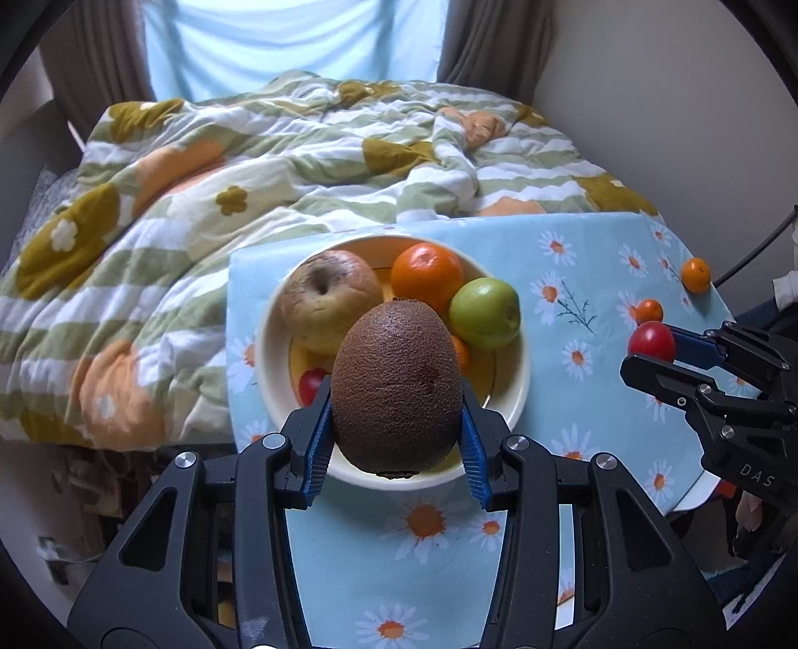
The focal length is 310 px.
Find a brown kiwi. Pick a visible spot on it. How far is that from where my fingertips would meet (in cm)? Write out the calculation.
Where the fingertips would meet: at (396, 385), depth ≈ 13.1 cm
Brown kiwi: at (397, 387), depth ≈ 9.2 cm
Ahead = object depth - fingertip depth = 9.2 - 13.1 = -3.9 cm
Right of the fingertips ≈ 0.0 cm
Down from the fingertips ≈ -1.0 cm
Straight-line distance = √(ahead² + right² + down²) = √((-3.9)² + 0.0² + (-1.0)²) = 4.0 cm
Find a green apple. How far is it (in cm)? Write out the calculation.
Location: (484, 312)
Edge pixels: (484, 277), (484, 351)
Apparent size = 351 - 277 = 74 px
Actual size ≈ 5.2 cm
Distance = focal length × actual size / apparent size = 310 × 5.2 / 74 = 21.8 cm
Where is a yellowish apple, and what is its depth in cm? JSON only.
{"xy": [324, 295], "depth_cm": 19.0}
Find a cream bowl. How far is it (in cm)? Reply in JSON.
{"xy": [519, 370], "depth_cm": 21.1}
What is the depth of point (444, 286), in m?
0.226
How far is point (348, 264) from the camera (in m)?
0.198
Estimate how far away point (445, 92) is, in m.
0.969
